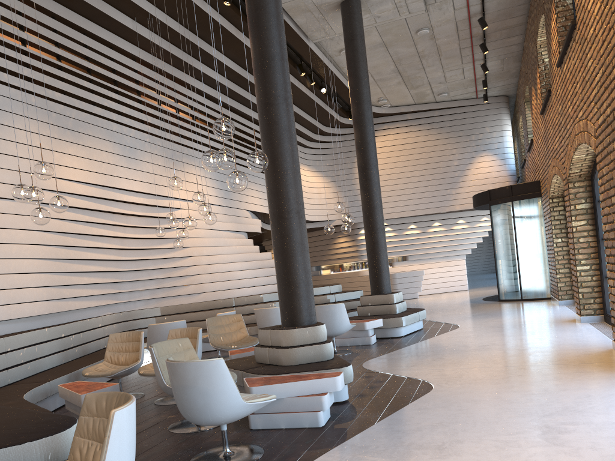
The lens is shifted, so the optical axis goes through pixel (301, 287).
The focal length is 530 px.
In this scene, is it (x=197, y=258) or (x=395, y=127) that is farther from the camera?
(x=395, y=127)

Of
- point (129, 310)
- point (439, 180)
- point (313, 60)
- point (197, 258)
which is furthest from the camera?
point (439, 180)

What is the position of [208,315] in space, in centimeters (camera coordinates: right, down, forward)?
(-178, 53, 1018)

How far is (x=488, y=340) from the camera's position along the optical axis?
24.7 feet

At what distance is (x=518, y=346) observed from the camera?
6.81 m

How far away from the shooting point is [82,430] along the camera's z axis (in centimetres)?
266

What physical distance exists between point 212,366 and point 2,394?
3065 millimetres

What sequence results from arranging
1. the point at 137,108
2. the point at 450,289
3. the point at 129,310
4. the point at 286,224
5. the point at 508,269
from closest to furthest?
the point at 286,224 → the point at 137,108 → the point at 129,310 → the point at 508,269 → the point at 450,289

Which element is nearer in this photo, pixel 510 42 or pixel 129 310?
pixel 129 310

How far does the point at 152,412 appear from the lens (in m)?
5.44

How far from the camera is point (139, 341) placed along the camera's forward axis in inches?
253

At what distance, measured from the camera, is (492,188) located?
16.9m

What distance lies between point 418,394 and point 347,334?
358 centimetres

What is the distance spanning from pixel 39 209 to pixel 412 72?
11.6 metres

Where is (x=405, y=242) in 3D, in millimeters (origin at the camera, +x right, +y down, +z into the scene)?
(3560, -1543, 18168)

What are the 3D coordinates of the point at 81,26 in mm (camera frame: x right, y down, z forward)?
(-3246, -3865, 7835)

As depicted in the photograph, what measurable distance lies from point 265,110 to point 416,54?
8.77m

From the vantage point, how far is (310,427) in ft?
14.0

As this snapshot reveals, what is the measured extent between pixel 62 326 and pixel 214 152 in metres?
4.33

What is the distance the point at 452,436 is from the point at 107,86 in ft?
24.6

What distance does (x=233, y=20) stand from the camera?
31.6 ft

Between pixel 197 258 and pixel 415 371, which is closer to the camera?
pixel 415 371

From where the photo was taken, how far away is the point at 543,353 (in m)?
6.17
